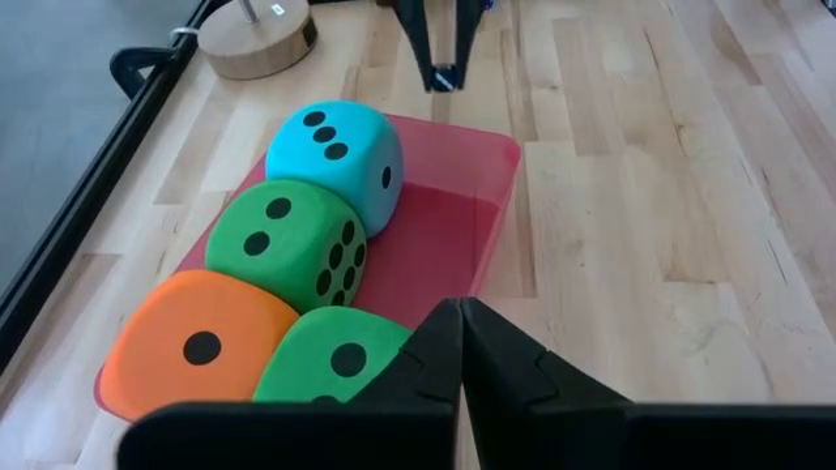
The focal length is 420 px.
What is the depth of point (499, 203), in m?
0.350
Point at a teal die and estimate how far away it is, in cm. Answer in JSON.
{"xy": [335, 150], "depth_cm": 29.0}
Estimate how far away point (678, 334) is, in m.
0.274
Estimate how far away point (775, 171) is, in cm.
33.3
